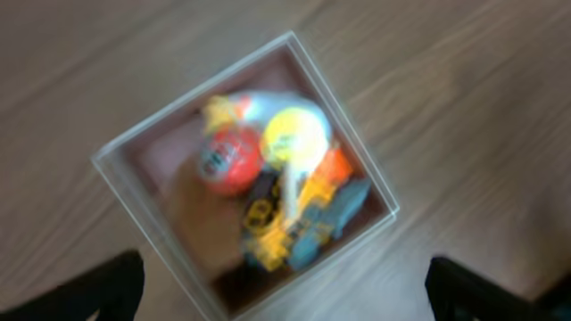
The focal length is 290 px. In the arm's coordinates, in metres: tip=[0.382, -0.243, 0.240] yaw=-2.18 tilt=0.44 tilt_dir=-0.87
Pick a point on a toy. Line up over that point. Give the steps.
Toy: pixel (230, 163)
Spot straight below the gripper: (262, 189)
Offset right in the image ≈ -0.028 m
Offset up in the image ≈ 0.027 m
Image right, in the arm's axes = (cos(yaw), sin(yaw)) = (cos(-2.18), sin(-2.18)) = (-0.572, -0.820)
Image up, in the arm's axes = (-sin(yaw), cos(yaw)) = (0.820, -0.572)
Move = offset right · image right + offset up · image up = -0.028 · (-0.572, -0.820) + 0.027 · (0.820, -0.572) = (0.038, 0.008) m
Goal = tip + move = (0.382, -0.243) + (0.038, 0.008) = (0.420, -0.235) m
Length of the move = √(0.038² + 0.008²) = 0.039 m
Lined up before moving (within 0.02 m)? 0.039 ≥ 0.02, so no
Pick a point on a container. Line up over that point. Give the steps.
Container: pixel (137, 161)
Spot straight below the gripper: (262, 189)
Offset right in the image ≈ -0.137 m
Offset up in the image ≈ 0.025 m
Image right, in the arm's axes = (cos(yaw), sin(yaw)) = (cos(-2.18), sin(-2.18)) = (-0.572, -0.820)
Image up, in the arm's axes = (-sin(yaw), cos(yaw)) = (0.820, -0.572)
Move = offset right · image right + offset up · image up = -0.137 · (-0.572, -0.820) + 0.025 · (0.820, -0.572) = (0.099, 0.098) m
Goal = tip + move = (0.382, -0.243) + (0.099, 0.098) = (0.481, -0.145) m
Length of the move = √(0.099² + 0.098²) = 0.139 m
Lined up before moving (within 0.02 m)? 0.139 ≥ 0.02, so no
